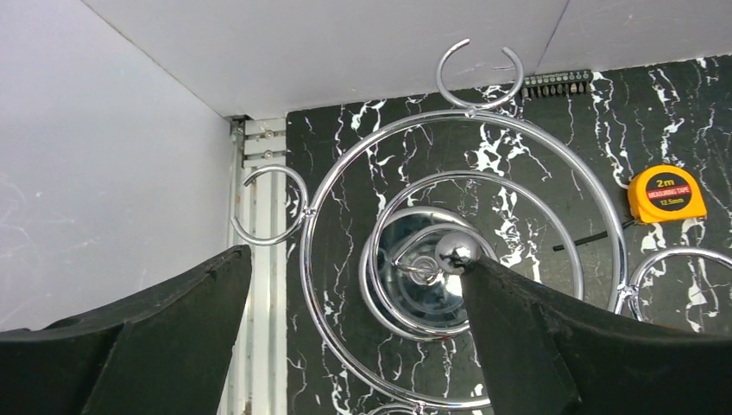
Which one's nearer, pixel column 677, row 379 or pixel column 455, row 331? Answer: pixel column 677, row 379
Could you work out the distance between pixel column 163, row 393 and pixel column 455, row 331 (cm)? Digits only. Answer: 34.4
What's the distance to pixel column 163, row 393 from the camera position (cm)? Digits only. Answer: 8.4
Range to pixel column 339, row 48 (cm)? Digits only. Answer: 38.0
